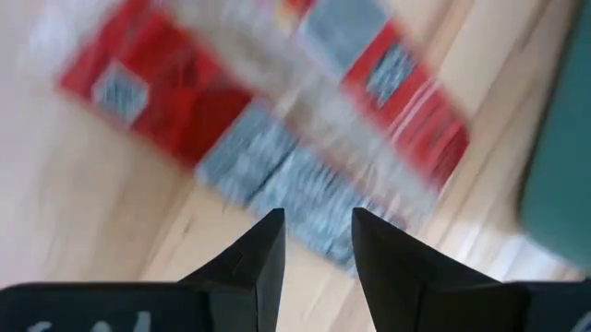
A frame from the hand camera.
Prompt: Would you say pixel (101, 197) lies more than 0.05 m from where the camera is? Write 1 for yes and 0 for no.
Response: 1

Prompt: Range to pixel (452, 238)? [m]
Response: 0.197 m.

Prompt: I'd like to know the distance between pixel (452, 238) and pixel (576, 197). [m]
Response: 0.070 m.

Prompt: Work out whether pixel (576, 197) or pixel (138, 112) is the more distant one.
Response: Pixel (576, 197).

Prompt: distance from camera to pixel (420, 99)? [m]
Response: 0.156 m.

